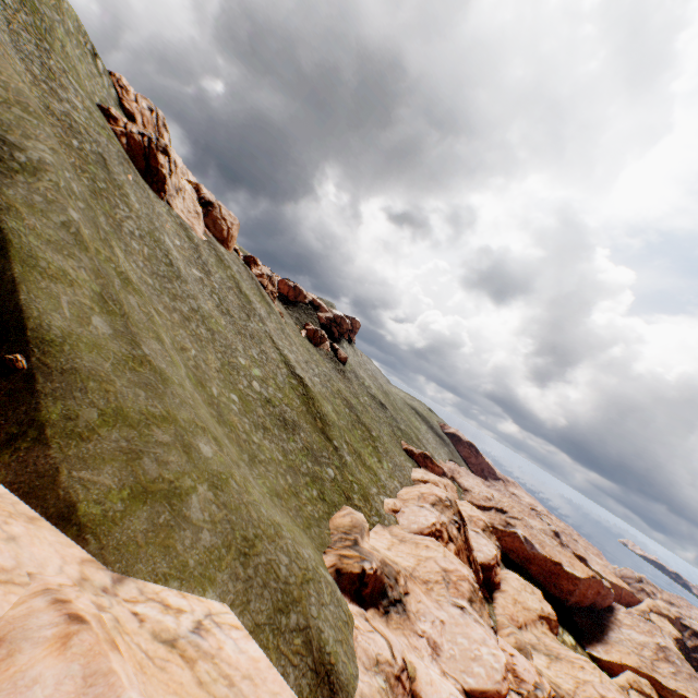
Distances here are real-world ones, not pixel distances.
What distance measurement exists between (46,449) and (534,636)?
63139mm

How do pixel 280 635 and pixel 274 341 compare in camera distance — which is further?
pixel 274 341

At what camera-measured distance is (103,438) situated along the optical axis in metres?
13.2

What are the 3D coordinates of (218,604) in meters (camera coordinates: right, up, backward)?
(-2.43, -4.78, -6.52)

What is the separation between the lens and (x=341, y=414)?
60062 millimetres

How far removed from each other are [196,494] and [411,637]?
22.0 metres

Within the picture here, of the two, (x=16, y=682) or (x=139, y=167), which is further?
(x=139, y=167)

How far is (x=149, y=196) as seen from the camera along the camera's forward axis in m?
41.1

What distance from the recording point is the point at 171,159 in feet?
159

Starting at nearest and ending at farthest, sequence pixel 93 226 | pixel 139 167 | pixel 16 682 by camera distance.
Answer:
pixel 16 682, pixel 93 226, pixel 139 167

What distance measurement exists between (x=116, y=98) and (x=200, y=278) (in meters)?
39.1

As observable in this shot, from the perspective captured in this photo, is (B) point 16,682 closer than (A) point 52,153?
Yes

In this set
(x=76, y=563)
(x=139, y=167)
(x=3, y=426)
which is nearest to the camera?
(x=76, y=563)

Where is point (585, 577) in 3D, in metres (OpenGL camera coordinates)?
(48.63, -47.06, -71.88)

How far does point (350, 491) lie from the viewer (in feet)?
135

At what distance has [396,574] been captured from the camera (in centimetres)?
3025

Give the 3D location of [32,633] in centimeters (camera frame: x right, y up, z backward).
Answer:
(-304, -273, -335)

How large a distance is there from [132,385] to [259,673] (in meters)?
14.0

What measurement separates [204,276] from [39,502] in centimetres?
3698

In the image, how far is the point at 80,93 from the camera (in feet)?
126

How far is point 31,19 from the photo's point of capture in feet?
118

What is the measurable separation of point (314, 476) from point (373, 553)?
982 cm

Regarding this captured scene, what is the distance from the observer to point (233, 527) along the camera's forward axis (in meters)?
16.6
